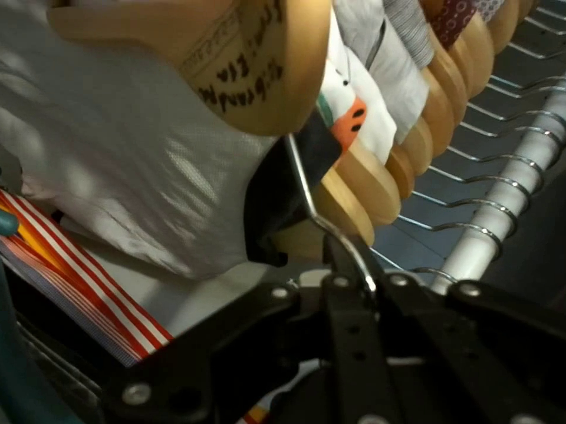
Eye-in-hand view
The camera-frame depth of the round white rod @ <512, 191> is twenty-nine centimetres.
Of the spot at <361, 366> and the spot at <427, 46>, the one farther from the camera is the spot at <427, 46>.
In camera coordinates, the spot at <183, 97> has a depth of twenty-four centimetres.
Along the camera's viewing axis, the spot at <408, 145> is twenty-eight centimetres out.
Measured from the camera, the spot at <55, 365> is twenty-seven centimetres away.
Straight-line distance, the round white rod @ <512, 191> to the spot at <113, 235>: thirty-six centimetres.
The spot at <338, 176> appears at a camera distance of twenty-seven centimetres.
